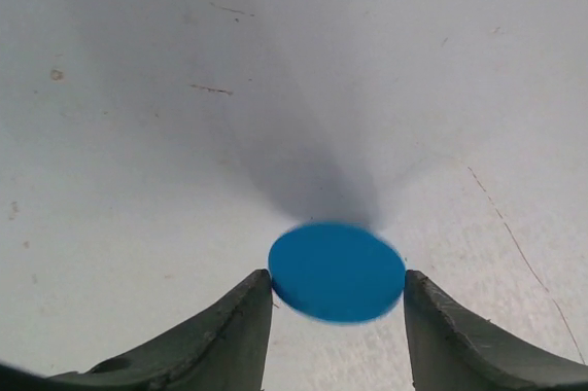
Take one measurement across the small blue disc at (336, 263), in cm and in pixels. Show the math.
Real size ≈ 3.7 cm
Opposite edges: (332, 322), (339, 223)
Size in pixels = √((339 - 332)² + (322 - 223)²) = 99 px
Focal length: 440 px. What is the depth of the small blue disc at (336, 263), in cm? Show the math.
Distance = focal length × real size / size in pixels = 440 × 3.7 / 99 = 16.4 cm
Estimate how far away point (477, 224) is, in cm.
18.2
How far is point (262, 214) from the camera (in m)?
0.179
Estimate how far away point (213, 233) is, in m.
0.181
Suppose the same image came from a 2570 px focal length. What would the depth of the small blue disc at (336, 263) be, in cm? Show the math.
Distance = focal length × real size / size in pixels = 2570 × 3.7 / 99 = 96.1 cm
